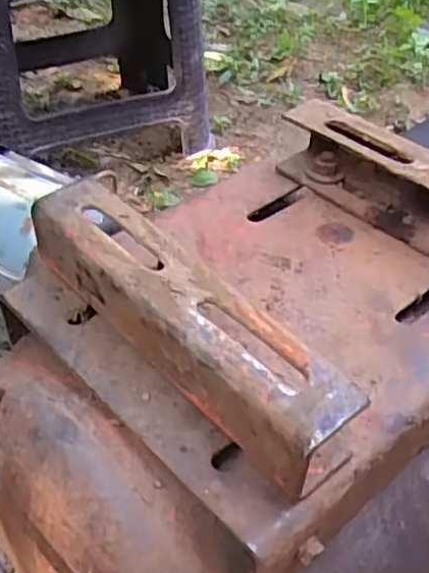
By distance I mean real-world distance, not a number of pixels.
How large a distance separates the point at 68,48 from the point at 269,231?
74.1 cm

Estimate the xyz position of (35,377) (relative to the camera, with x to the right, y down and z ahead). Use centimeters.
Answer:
(-7.8, 4.0, 28.2)

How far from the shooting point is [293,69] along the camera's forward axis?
111.7cm

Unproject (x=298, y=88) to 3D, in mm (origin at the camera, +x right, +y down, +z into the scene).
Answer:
(134, -313, 1068)

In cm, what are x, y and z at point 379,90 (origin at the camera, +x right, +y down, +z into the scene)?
(27.0, -31.7, 109.1)

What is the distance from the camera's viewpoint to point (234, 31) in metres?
1.203

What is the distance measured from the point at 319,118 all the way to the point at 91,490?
0.730 feet

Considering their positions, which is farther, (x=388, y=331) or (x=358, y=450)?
(x=388, y=331)

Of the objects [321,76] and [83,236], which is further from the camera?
[321,76]

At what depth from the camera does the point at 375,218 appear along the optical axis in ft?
1.122

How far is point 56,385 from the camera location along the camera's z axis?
0.896ft

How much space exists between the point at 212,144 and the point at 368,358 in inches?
27.91

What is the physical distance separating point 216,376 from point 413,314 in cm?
13.2

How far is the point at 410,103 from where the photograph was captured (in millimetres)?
1075

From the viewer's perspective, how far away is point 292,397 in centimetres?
21.2

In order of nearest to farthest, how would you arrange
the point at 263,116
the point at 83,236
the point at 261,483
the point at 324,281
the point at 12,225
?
the point at 261,483 < the point at 83,236 < the point at 324,281 < the point at 12,225 < the point at 263,116

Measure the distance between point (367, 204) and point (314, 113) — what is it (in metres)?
0.055

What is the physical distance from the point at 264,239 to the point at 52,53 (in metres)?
0.743

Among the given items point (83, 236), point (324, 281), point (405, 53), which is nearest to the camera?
point (83, 236)

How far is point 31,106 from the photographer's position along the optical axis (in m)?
0.988

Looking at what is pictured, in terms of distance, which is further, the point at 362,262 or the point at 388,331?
the point at 362,262

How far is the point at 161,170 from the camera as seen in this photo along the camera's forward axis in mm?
897

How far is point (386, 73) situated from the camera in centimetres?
110.9
